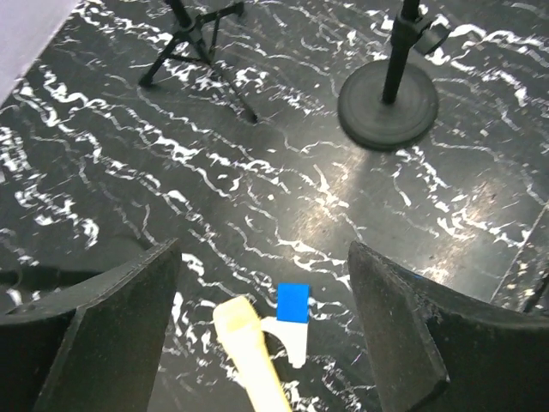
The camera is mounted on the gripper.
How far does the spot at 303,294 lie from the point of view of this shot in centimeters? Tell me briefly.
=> Maybe 34.6 cm.
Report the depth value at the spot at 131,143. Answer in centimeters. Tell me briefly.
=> About 45.9 cm.
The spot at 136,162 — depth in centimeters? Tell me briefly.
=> Close to 45.1 cm.
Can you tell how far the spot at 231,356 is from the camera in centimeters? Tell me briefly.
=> 34.3 cm or so.
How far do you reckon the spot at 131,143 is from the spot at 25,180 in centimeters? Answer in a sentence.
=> I get 17.0 cm.
